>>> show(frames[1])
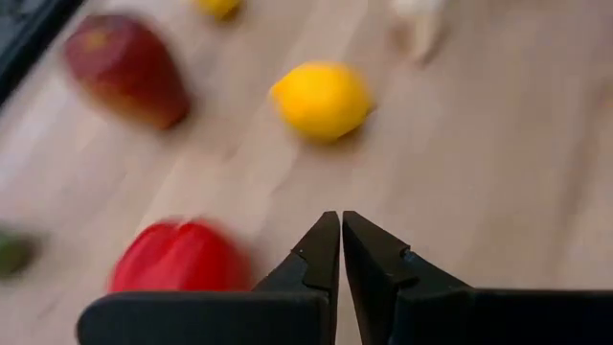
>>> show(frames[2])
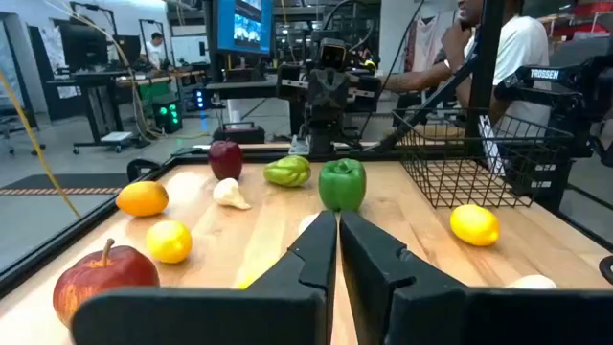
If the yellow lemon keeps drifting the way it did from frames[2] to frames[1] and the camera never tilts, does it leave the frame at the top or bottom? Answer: Top.
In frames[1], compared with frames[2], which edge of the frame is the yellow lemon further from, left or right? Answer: Left.
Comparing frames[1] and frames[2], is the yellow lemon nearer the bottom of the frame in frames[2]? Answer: Yes.
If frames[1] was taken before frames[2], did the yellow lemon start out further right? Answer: Yes.
